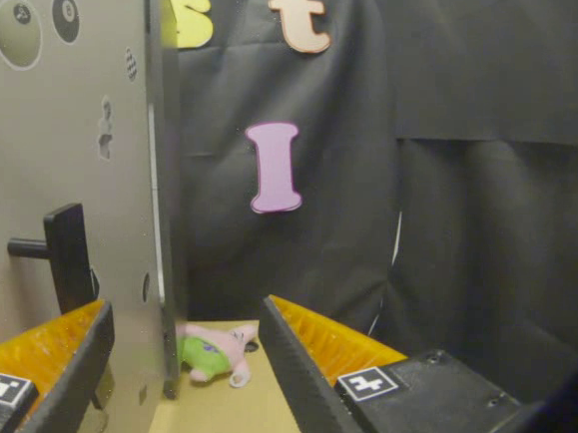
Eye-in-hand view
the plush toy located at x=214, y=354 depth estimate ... 655 mm
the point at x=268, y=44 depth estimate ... 851 mm
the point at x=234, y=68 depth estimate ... 856 mm
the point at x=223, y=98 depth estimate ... 872 mm
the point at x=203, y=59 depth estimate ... 831 mm
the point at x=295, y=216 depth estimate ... 997 mm
